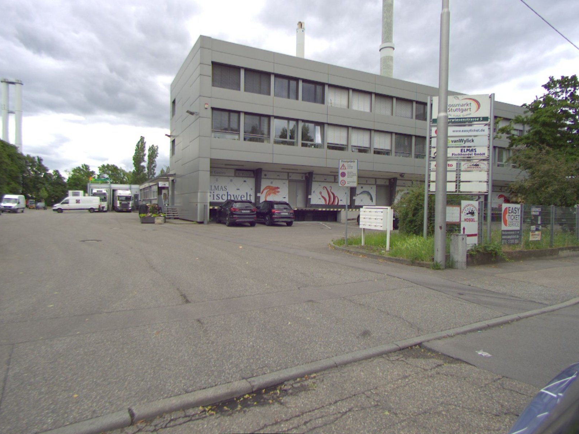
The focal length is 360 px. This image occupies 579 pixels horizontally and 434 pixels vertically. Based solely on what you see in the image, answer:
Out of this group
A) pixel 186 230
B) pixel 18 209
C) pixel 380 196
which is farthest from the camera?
pixel 18 209

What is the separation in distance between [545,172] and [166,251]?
1746 centimetres

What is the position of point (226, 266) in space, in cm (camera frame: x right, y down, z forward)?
(-157, 117, 889)

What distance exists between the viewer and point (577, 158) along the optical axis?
19524mm

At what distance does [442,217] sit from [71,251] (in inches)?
423

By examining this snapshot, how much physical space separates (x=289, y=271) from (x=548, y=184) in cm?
1520

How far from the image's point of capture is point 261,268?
343 inches

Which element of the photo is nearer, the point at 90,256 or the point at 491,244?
the point at 90,256

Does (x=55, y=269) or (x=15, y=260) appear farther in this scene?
(x=15, y=260)

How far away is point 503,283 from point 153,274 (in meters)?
7.77

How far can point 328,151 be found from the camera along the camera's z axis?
29.5m

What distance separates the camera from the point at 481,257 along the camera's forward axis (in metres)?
10.8

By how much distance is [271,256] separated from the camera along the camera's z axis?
10.6 metres

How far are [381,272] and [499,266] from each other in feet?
13.4

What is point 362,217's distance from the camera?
12.6 m

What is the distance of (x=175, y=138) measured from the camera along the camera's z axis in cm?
3225

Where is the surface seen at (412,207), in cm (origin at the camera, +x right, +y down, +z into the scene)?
(478, -36, 1439)

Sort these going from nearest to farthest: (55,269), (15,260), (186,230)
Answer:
(55,269)
(15,260)
(186,230)

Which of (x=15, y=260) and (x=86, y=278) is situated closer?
(x=86, y=278)

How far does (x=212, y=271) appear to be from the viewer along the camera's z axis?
8.17m

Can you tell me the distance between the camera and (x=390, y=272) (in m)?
8.71

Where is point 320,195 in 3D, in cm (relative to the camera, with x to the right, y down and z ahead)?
(274, -185, 3275)

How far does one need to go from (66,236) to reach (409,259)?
1380 cm
